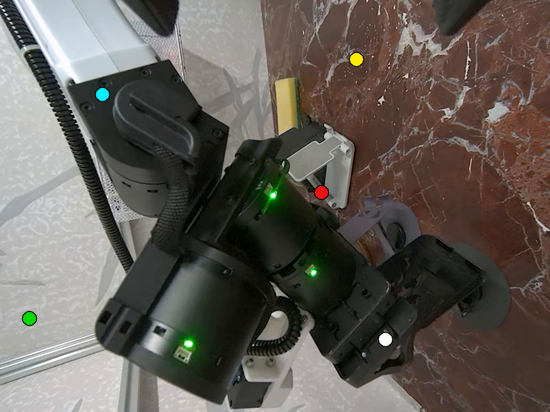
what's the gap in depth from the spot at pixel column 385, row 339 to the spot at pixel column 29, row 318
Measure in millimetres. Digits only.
508
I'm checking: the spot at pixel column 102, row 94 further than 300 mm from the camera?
Nope.
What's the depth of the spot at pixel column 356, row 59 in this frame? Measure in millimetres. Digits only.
431
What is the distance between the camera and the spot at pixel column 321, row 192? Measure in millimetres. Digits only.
518
